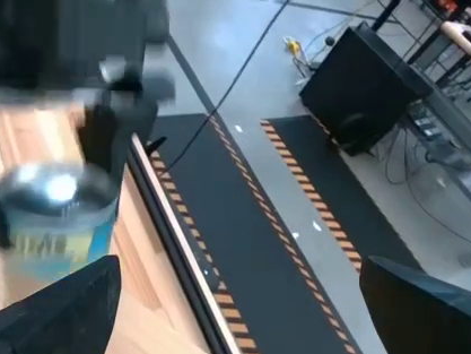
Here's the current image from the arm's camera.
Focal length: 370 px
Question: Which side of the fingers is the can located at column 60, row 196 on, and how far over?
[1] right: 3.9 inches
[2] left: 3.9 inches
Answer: [2] left: 3.9 inches

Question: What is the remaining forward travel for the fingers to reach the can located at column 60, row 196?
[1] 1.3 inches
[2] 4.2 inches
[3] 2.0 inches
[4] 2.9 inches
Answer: [2] 4.2 inches

